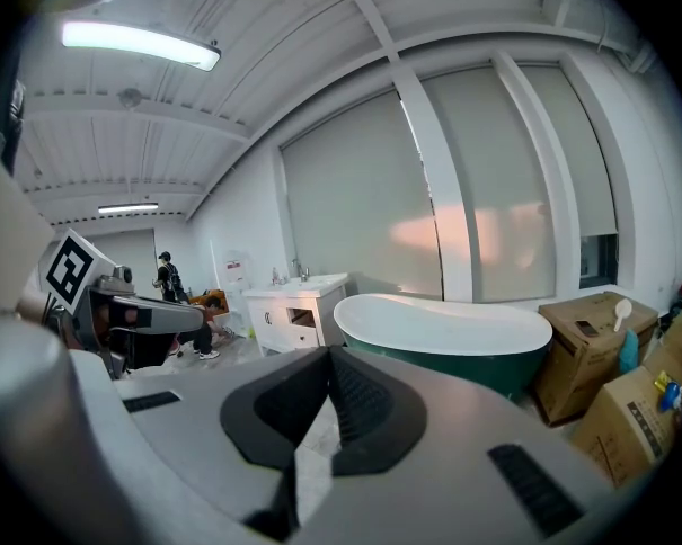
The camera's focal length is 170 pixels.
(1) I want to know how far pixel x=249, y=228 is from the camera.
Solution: 2.20 meters, roughly.
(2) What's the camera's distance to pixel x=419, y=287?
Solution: Around 1.42 meters.
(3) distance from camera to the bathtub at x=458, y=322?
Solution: Somewhere near 1.04 meters.
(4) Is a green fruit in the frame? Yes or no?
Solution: No
